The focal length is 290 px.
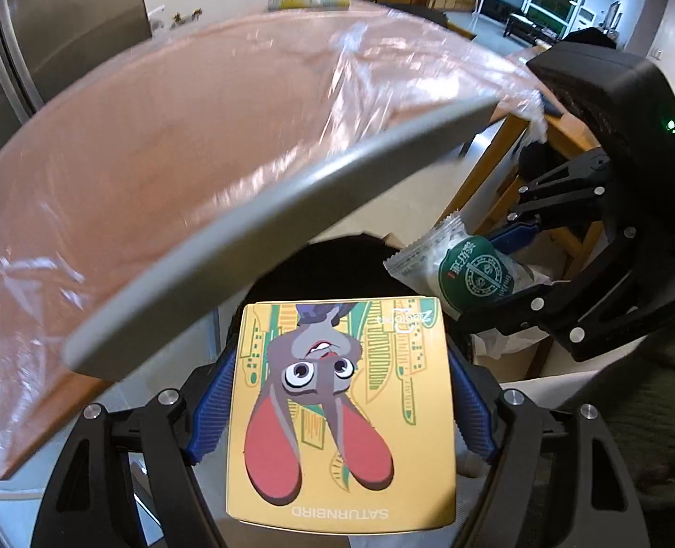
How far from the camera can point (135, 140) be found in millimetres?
145

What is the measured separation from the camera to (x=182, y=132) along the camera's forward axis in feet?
0.49

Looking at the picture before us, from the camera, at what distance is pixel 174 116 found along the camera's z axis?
0.16 meters

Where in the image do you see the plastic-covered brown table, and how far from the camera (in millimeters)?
[154,150], 141 millimeters

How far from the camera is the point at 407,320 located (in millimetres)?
96

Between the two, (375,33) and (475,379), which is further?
(375,33)

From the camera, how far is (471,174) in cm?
71.9

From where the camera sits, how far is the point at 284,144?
0.14 m

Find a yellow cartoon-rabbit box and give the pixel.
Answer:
[343, 413]

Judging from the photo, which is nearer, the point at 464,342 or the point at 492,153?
the point at 464,342

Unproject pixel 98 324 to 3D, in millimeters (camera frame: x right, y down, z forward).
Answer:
(-87, 19, 78)

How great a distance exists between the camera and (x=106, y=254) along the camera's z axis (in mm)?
109

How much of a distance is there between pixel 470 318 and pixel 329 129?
12.7cm

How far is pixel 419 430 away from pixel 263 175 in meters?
0.13

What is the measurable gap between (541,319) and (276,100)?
0.647ft

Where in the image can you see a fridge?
[60,18]

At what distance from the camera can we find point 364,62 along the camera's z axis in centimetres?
19.8

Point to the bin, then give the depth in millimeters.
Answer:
[296, 277], 300 millimeters

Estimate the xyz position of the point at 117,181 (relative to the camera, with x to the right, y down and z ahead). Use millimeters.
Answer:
(-132, -55, 130)

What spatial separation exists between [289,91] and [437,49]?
206 millimetres

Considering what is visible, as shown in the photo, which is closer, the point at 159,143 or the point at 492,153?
the point at 159,143
